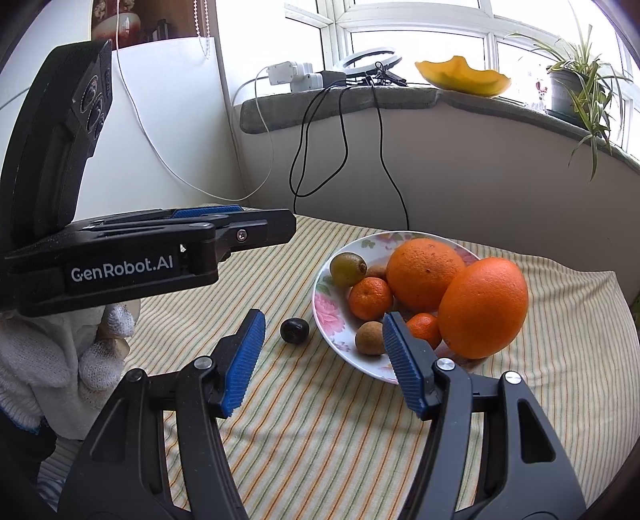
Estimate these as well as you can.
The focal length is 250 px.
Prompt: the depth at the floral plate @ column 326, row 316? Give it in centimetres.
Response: 19.8 centimeters

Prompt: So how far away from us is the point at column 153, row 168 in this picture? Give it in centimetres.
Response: 37.7 centimeters

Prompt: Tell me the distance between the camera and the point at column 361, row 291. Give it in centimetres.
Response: 20.5 centimeters

